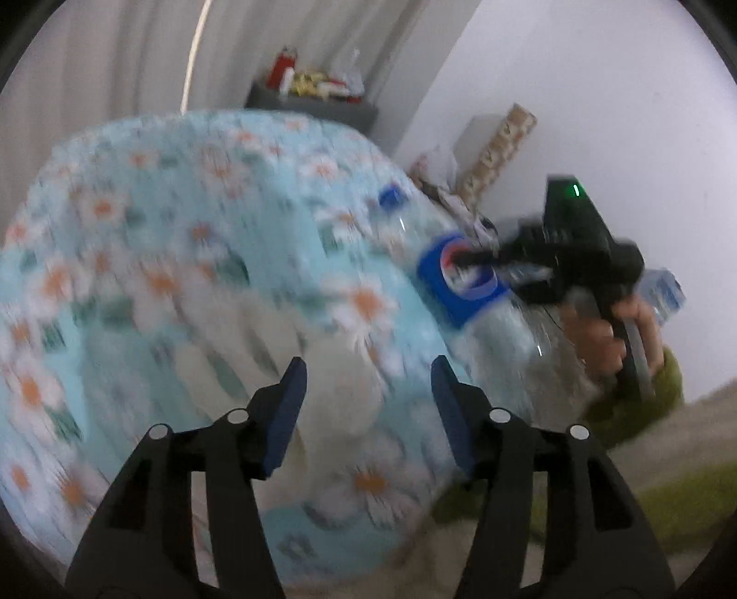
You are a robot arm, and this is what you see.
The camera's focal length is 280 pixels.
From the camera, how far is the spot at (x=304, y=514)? 11.2 centimetres
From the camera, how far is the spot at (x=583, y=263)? 17.7 centimetres
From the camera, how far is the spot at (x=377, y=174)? 42.2 centimetres
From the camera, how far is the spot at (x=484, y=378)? 23.3 centimetres
